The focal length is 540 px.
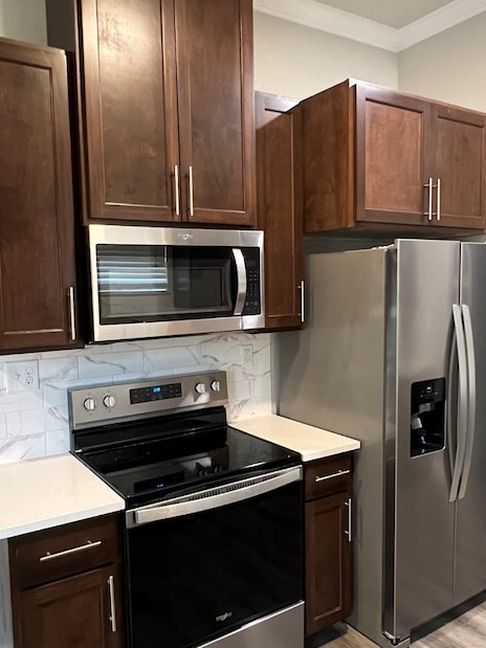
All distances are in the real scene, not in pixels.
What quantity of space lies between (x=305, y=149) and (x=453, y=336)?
3.45 ft

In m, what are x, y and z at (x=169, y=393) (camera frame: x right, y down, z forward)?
(-0.33, 0.31, 2.38)

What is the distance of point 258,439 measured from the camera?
7.73 ft

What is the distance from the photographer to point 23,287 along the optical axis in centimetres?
179

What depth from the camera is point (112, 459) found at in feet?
6.93

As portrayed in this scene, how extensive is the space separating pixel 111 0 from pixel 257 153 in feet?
2.60

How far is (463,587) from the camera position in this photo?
247 centimetres

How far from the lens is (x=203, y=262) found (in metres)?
2.12

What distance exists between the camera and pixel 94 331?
6.14 feet

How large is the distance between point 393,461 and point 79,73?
1838mm

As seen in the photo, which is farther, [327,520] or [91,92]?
[327,520]

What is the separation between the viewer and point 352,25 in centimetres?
300

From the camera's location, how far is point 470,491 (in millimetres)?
2476

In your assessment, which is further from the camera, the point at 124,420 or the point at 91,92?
the point at 124,420

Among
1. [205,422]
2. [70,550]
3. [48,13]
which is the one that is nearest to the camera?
[70,550]

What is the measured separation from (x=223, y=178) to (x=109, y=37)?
0.62 m

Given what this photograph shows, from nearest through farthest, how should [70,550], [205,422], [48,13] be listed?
1. [70,550]
2. [48,13]
3. [205,422]

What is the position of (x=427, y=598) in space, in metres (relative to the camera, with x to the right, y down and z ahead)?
(0.79, 1.18, 2.33)

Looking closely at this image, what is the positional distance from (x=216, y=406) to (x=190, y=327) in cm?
61

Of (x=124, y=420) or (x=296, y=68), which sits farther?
(x=296, y=68)

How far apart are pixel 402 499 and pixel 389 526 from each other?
121mm

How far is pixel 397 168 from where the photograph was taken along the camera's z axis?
2.42m

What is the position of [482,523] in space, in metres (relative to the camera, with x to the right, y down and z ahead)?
(1.12, 0.94, 2.54)
